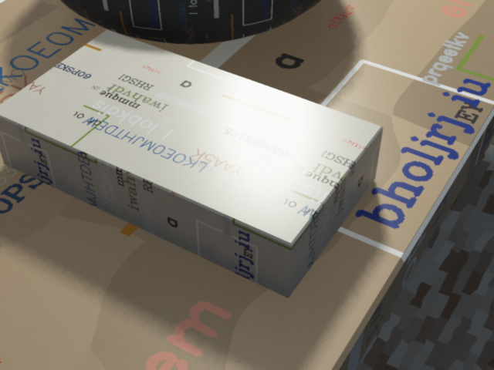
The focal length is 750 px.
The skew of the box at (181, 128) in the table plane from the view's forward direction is 58 deg.
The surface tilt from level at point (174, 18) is 81 deg.
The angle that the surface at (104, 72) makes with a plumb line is 90 deg.
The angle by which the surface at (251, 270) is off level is 90 deg.
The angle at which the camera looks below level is 43 deg.
